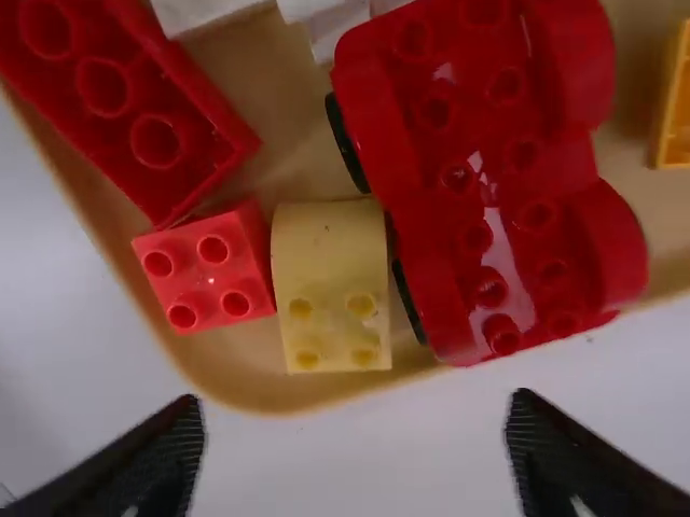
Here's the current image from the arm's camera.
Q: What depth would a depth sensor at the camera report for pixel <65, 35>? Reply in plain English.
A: The depth is 10.2 centimetres.
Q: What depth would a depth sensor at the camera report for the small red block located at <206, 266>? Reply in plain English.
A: The depth is 12.2 centimetres.
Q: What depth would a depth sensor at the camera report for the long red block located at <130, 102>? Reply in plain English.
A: The depth is 10.3 centimetres.
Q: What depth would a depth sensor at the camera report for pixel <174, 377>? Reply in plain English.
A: The depth is 16.1 centimetres.
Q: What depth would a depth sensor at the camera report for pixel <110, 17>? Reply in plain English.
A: The depth is 10.0 centimetres.
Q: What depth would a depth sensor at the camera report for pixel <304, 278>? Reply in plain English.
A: The depth is 12.2 centimetres.
